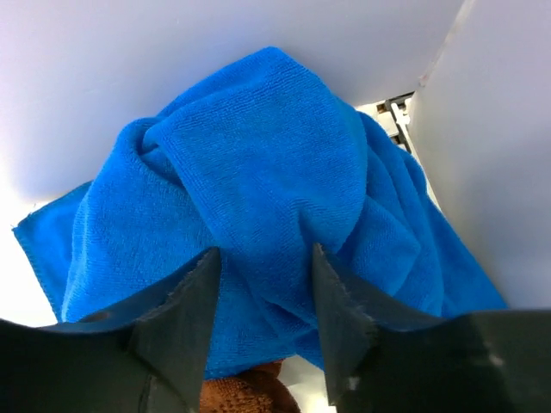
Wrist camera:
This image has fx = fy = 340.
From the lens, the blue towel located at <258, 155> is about 0.150 metres away.
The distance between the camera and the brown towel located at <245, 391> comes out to 0.163 metres.
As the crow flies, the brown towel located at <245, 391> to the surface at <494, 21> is 0.226 metres.
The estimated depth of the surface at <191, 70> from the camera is 0.186 metres.
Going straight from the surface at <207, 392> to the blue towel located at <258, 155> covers 0.115 metres.
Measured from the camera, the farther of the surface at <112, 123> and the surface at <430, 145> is the surface at <430, 145>.
